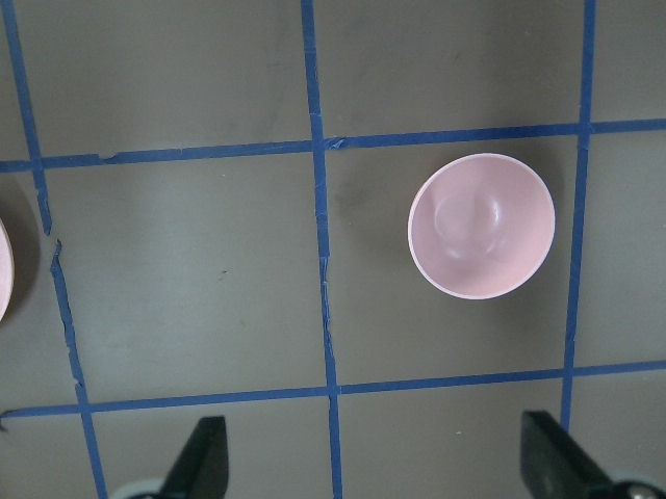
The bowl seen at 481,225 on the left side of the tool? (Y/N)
N.

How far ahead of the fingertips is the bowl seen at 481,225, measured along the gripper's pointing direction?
The bowl seen at 481,225: 28.2 cm.

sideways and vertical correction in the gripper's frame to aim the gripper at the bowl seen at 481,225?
It's 11.7 cm right and 5.2 cm up.

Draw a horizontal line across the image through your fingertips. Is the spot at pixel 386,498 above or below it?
The spot at pixel 386,498 appears below the fingertips in the image.

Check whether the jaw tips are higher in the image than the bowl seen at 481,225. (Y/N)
N.

